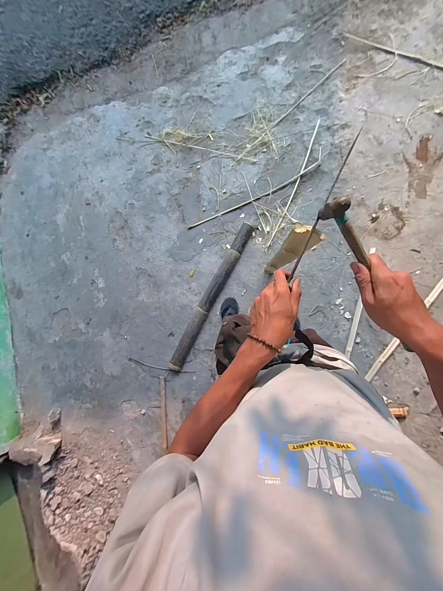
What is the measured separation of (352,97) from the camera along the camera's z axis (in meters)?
1.52

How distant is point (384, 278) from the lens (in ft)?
1.10

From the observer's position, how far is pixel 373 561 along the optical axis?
0.15 metres

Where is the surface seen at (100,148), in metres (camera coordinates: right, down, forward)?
(-0.980, -1.187, 1.861)

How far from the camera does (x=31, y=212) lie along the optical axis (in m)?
1.91

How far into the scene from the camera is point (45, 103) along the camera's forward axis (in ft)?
6.46

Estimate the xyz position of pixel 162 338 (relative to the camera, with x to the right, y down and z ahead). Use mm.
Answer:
(-424, 312, 1649)

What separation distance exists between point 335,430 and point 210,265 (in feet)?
4.56

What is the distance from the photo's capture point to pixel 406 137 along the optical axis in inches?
56.63

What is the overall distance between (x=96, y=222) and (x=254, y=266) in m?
1.30

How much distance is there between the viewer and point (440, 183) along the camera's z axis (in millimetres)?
1386

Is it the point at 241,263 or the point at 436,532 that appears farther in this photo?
the point at 241,263

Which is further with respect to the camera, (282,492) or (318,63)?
(318,63)

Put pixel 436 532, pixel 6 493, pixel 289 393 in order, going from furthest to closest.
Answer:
pixel 6 493 → pixel 289 393 → pixel 436 532

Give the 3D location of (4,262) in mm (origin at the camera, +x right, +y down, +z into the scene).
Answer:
(-1986, -301, 2095)

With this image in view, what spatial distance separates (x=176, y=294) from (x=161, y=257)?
0.29 m

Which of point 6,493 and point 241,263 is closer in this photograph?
point 241,263

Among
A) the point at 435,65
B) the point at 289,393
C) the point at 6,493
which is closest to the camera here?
the point at 289,393

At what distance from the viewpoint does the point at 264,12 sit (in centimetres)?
168.5

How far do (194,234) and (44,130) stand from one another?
5.708ft

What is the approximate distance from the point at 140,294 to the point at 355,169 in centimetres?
167.1

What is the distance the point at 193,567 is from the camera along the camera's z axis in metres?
0.16

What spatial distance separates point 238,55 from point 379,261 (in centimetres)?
219.7
